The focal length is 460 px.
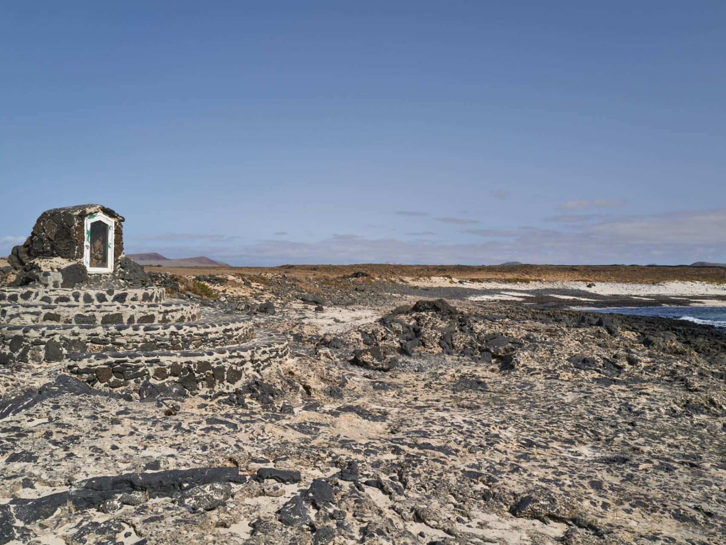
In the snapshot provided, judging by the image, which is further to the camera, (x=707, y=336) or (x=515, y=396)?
(x=707, y=336)

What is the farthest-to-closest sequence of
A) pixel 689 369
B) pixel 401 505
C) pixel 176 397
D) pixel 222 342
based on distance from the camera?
pixel 689 369 > pixel 222 342 > pixel 176 397 > pixel 401 505

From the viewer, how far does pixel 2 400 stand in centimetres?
802

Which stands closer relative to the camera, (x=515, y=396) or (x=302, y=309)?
(x=515, y=396)

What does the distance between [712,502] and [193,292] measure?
2292cm

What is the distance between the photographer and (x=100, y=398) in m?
8.52

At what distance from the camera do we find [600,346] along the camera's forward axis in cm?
1615

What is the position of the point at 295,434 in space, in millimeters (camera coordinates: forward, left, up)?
(8443, 1232, -2947)

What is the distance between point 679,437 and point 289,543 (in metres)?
9.09

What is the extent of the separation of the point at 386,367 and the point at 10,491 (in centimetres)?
1076

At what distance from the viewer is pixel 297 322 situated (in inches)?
796

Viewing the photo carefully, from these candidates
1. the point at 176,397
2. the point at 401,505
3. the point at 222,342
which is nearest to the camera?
the point at 401,505

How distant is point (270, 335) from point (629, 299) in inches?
1843

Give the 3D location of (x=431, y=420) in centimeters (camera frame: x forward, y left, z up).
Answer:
(1021, -152, -329)

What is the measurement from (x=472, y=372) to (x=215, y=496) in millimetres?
10466

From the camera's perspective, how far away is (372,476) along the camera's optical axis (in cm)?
701

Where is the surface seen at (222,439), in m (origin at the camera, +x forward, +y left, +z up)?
(7.61, 2.30, -2.74)

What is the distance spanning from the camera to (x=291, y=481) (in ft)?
21.5

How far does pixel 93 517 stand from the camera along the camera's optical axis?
5.30 m

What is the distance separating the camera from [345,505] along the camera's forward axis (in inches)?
240

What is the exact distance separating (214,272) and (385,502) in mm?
46610

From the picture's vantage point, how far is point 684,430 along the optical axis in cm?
1042

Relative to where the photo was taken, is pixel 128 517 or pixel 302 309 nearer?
pixel 128 517
